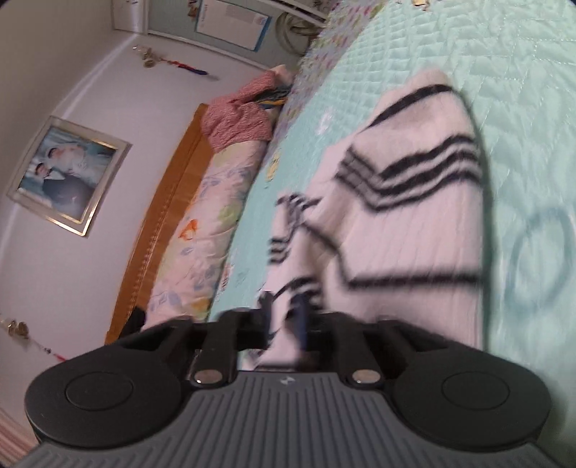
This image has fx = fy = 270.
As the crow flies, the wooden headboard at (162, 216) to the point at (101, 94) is 1.27m.
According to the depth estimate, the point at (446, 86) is 0.10m from the camera.
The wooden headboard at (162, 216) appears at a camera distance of 1.44m.
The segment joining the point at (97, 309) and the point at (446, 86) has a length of 1.84m.
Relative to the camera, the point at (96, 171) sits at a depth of 1.45m.
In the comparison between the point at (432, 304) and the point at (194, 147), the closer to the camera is the point at (432, 304).
